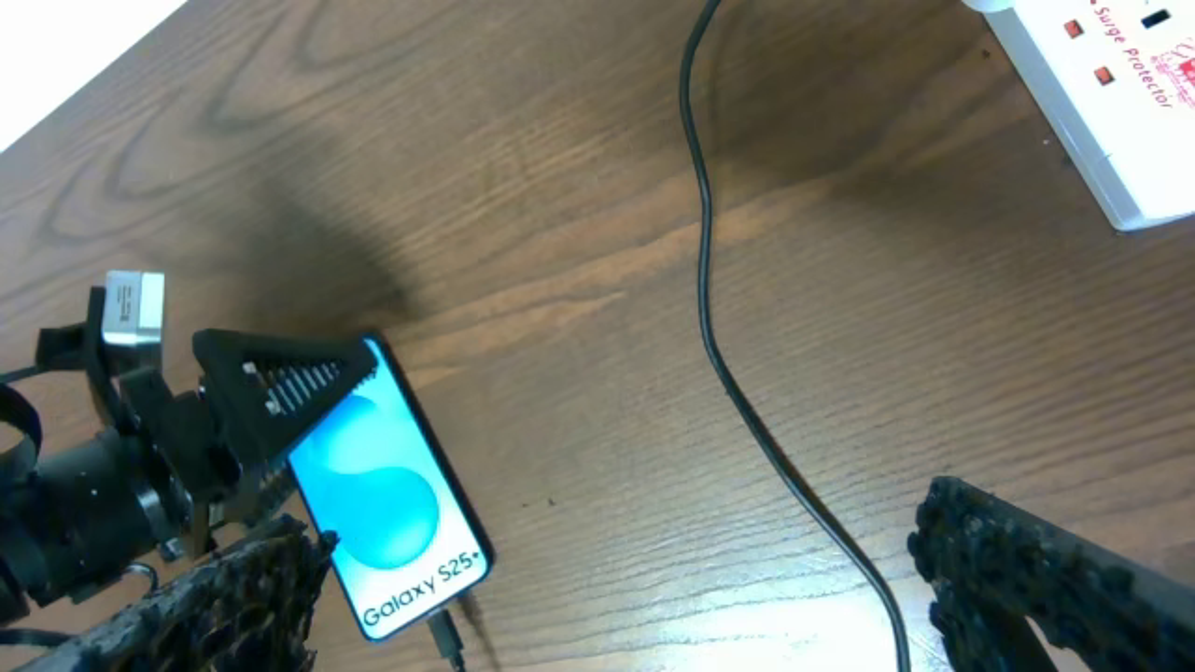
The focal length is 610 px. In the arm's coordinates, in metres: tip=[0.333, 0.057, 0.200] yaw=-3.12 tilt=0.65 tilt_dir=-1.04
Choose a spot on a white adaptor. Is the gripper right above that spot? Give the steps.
White adaptor: pixel (1102, 53)
Where the gripper would land: (746, 459)
Offset right in the picture: about 0.140 m
Offset up in the picture: about 0.159 m
Picture right, in the arm's axes = (cos(yaw), sin(yaw)) = (cos(-3.12), sin(-3.12)) = (-1.000, -0.022)
Picture up, in the arm's axes = (-sin(yaw), cos(yaw)) = (0.022, -1.000)
Move = offset right * picture right + offset up * picture up = 0.140 * (-1.000, -0.022) + 0.159 * (0.022, -1.000) = (-0.137, -0.162) m
New position = tip + move = (0.333, 0.057) + (-0.137, -0.162) = (0.196, -0.105) m
Length of the move = sqrt((-0.137)^2 + (-0.162)^2) = 0.212 m
Lined up (within 0.02 m)? 0.212 >= 0.02, so no
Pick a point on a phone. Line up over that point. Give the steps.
Phone: pixel (379, 488)
Where the gripper would land: (746, 459)
Offset right in the picture: about -0.209 m
Offset up in the picture: about -0.024 m
Picture right, in the arm's axes = (cos(yaw), sin(yaw)) = (cos(-3.12), sin(-3.12)) = (-1.000, -0.022)
Picture up, in the arm's axes = (-sin(yaw), cos(yaw)) = (0.022, -1.000)
Move = offset right * picture right + offset up * picture up = -0.209 * (-1.000, -0.022) + (-0.024) * (0.022, -1.000) = (0.208, 0.029) m
New position = tip + move = (0.333, 0.057) + (0.208, 0.029) = (0.541, 0.086) m
Length of the move = sqrt(0.208^2 + 0.029^2) = 0.210 m
Already lined up (within 0.02 m)? 0.210 >= 0.02, so no
